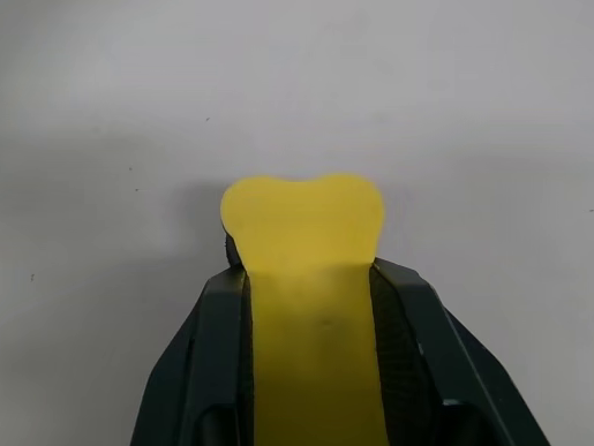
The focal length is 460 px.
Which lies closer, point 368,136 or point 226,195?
point 226,195

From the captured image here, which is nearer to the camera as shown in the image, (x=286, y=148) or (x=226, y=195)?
(x=226, y=195)

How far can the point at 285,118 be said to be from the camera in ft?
0.509

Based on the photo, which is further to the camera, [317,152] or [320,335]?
[317,152]

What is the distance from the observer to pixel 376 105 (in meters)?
0.163

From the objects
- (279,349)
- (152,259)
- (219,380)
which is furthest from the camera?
(152,259)

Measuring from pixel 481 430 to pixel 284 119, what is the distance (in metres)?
0.116

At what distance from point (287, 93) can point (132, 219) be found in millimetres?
69

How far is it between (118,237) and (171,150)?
0.033m

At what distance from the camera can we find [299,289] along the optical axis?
93mm

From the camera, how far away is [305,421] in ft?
0.266

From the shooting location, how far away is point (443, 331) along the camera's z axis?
0.230ft

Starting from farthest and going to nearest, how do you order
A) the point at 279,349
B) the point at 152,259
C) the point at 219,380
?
the point at 152,259
the point at 279,349
the point at 219,380

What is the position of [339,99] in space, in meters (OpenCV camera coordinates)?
(0.015, -0.043, 0.162)

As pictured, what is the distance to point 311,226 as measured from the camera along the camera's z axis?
10.0 centimetres

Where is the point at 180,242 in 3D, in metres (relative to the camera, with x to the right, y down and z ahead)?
(-0.034, 0.006, 0.131)

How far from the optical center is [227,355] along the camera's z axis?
2.58 inches

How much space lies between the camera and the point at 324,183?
10.6cm

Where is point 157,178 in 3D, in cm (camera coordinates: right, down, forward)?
(-4.3, -1.4, 13.7)

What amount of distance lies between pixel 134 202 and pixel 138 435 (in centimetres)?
8.7

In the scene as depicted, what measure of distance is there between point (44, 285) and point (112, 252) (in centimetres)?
2.0

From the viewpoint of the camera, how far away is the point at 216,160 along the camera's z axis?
5.66 inches
